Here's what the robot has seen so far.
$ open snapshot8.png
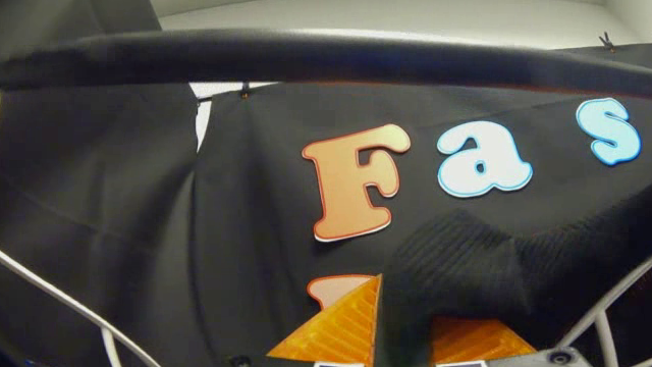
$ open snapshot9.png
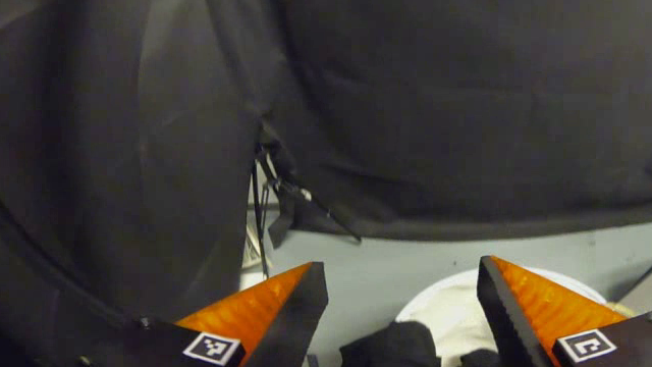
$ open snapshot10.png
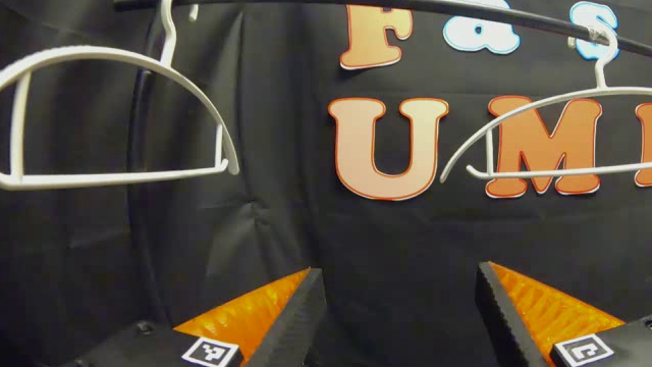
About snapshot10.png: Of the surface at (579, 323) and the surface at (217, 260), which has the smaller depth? Comparing how far the surface at (579, 323) and the surface at (217, 260) are from the camera, the nearer is the surface at (579, 323).
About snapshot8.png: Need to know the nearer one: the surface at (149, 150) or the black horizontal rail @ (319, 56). Of the surface at (149, 150) and the black horizontal rail @ (319, 56), nearest the camera position is the black horizontal rail @ (319, 56).
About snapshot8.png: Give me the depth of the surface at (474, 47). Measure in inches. The distance from the camera to the surface at (474, 47) comes out to 3.5 inches.
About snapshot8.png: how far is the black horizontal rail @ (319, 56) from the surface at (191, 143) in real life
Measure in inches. distance from the surface at (191, 143) to the black horizontal rail @ (319, 56) is roughly 37.3 inches
